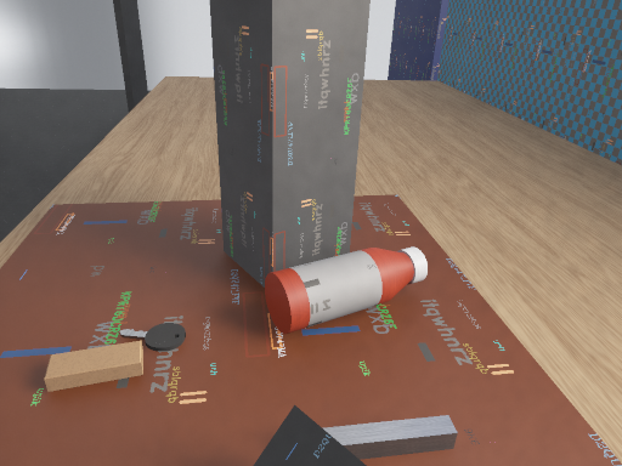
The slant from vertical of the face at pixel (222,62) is 0°.
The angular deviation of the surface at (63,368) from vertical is 89°.
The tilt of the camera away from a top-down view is 63°.
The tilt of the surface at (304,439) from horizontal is 38°.
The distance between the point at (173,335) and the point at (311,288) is 11 cm.
